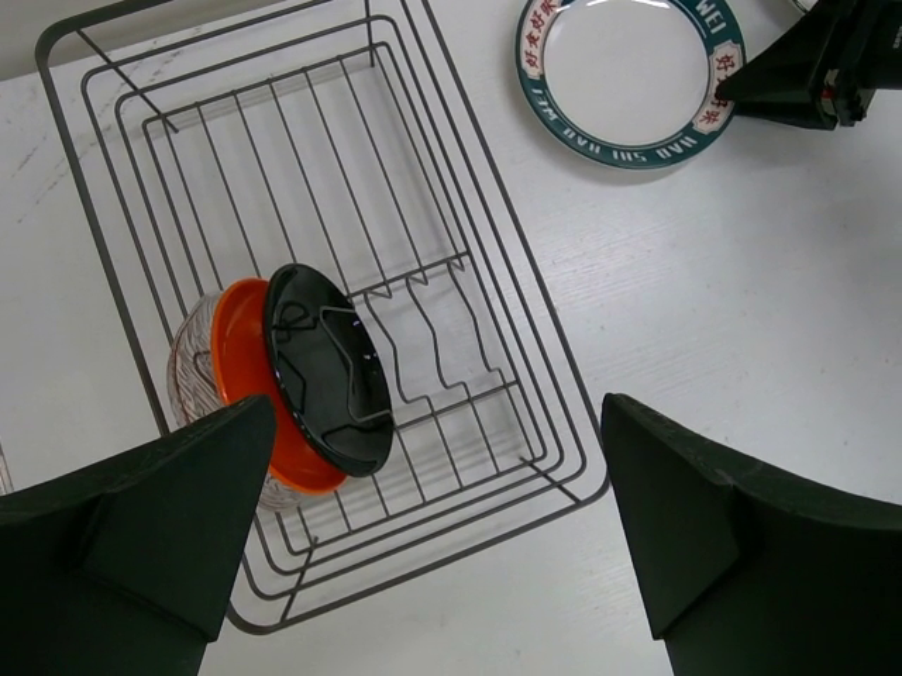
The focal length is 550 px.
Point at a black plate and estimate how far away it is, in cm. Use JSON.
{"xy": [327, 366], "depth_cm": 35.5}
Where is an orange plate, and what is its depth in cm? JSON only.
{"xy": [243, 372], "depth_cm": 31.5}
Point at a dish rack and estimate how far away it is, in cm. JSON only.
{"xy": [307, 133], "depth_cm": 46.3}
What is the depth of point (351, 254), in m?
0.455
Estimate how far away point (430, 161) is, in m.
0.468
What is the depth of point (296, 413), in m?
0.309
